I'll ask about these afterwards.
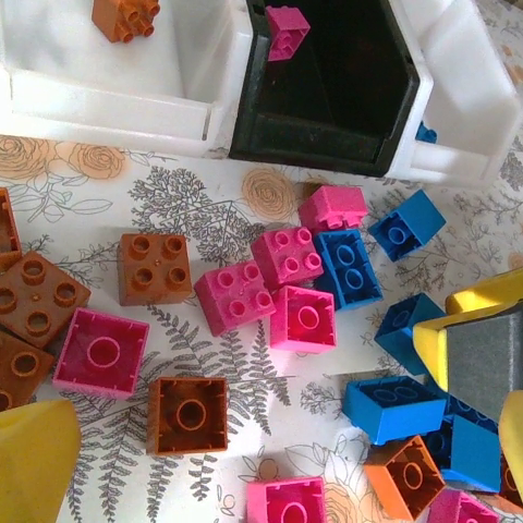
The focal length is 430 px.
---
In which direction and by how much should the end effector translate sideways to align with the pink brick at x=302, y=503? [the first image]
Right: 8 mm.
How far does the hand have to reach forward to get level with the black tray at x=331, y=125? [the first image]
Roughly 210 mm.
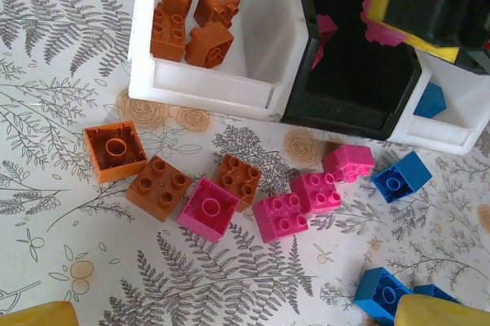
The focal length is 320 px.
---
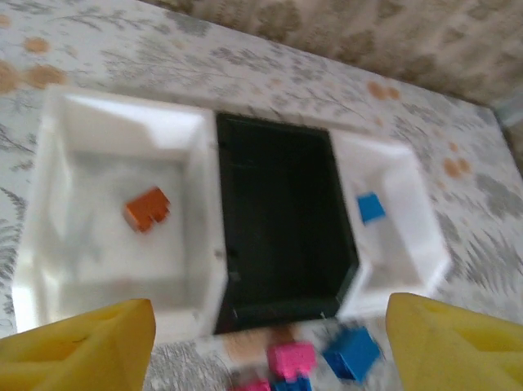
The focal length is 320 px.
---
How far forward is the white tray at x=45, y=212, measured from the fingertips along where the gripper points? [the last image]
Roughly 101 mm.
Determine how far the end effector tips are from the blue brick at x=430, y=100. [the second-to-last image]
Roughly 369 mm.
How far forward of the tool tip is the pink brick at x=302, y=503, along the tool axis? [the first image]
Roughly 59 mm.
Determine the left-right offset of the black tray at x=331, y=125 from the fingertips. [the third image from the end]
Right: 30 mm.
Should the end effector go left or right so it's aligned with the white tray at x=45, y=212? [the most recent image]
Left.
